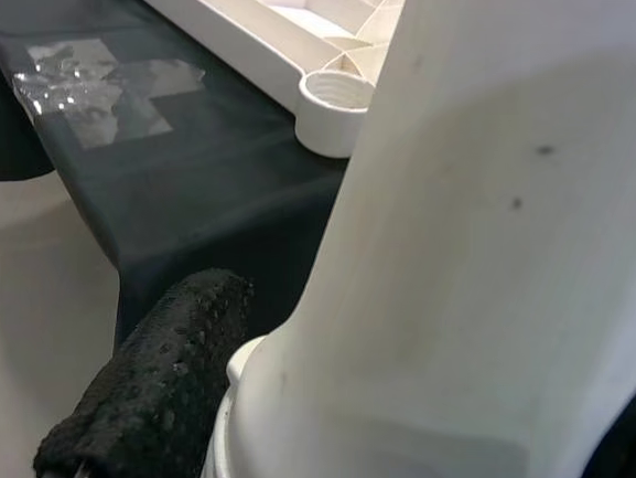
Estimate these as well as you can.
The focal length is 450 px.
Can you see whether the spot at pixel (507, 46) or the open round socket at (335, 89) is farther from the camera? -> The open round socket at (335, 89) is deeper.
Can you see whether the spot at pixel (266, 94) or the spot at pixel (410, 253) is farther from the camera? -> The spot at pixel (266, 94) is deeper.
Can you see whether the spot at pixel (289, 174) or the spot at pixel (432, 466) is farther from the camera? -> The spot at pixel (289, 174) is deeper.
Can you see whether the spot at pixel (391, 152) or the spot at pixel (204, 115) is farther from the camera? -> The spot at pixel (204, 115) is deeper.
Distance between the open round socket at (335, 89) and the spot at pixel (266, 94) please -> The distance is about 6.2 centimeters.
